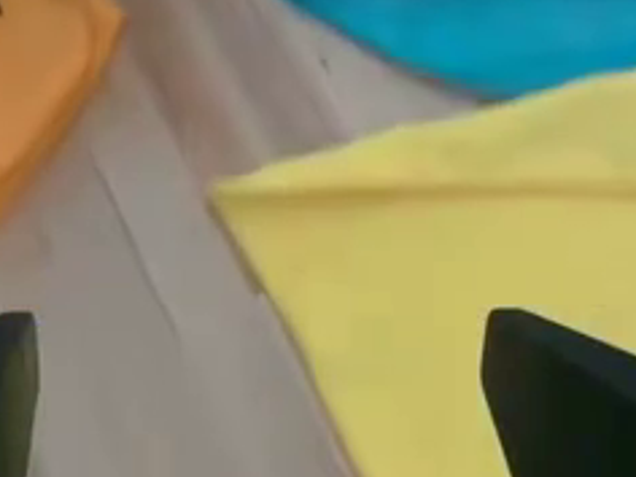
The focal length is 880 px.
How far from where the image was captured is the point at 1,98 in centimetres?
46.4

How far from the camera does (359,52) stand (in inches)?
19.31

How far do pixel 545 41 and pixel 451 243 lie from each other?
0.401ft

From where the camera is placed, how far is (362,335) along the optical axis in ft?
1.47

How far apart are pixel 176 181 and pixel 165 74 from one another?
2.60 inches

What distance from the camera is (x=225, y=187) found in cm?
46.9

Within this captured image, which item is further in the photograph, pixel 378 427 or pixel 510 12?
pixel 510 12

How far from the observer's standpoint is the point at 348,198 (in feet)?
1.53

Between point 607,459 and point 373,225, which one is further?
point 373,225

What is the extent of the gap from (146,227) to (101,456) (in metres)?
0.12

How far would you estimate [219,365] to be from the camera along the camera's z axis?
1.474 feet

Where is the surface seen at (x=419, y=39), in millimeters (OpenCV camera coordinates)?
(53, -109, 487)

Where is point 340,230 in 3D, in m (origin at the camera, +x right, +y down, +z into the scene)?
(0.010, -0.005, 0.463)

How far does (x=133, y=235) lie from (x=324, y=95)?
0.13m

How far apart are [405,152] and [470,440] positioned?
146mm

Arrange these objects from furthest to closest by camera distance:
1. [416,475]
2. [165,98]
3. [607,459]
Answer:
[165,98] → [416,475] → [607,459]

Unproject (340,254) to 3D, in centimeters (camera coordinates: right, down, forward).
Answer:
(1.0, 0.8, 46.0)

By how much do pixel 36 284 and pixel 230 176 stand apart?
12.1 centimetres

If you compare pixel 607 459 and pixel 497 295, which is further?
pixel 497 295

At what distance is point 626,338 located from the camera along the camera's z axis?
44.6 centimetres

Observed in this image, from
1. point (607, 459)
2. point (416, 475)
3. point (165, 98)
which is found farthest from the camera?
point (165, 98)

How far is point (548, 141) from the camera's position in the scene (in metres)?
0.47

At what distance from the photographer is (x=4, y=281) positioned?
0.46 m
